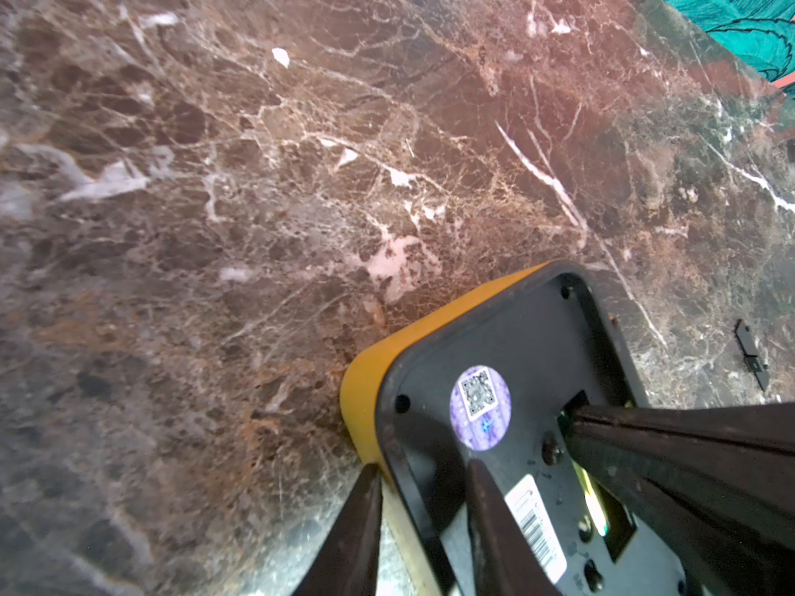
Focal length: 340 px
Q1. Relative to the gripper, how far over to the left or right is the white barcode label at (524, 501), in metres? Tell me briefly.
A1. Maybe 0.032 m right.

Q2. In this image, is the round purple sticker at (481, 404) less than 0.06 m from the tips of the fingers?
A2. yes

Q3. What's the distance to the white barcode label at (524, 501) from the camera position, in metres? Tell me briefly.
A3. Roughly 0.105 m from the viewpoint.

